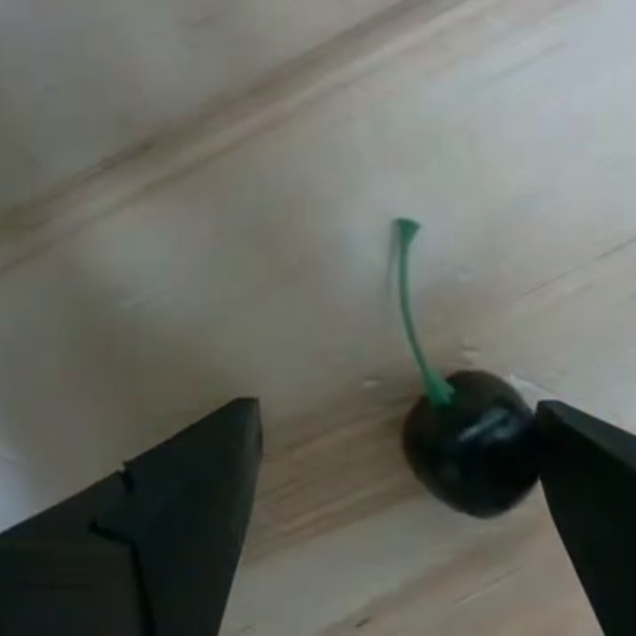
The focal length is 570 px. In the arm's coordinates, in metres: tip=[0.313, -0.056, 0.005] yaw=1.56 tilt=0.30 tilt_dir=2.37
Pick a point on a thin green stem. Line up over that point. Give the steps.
Thin green stem: pixel (407, 304)
Spot straight below the gripper: (398, 423)
Gap right in the picture ≈ 0.004 m
Gap up in the picture ≈ 0.023 m
Picture right, in the arm's axes = (cos(yaw), sin(yaw)) = (cos(1.56), sin(1.56)) = (0.011, 1.000)
Picture up, in the arm's axes = (-sin(yaw), cos(yaw)) = (-1.000, 0.011)
Move = gap right × picture right + gap up × picture up = 0.004 × (0.011, 1.000) + 0.023 × (-1.000, 0.011) = (-0.023, 0.004) m
New position = tip + move = (0.313, -0.056) + (-0.023, 0.004) = (0.290, -0.052) m
Distance to move = √((-0.023)² + 0.004²) = 0.023 m
Lined up before moving (within 0.02 m)? 0.023 ≥ 0.02, so no
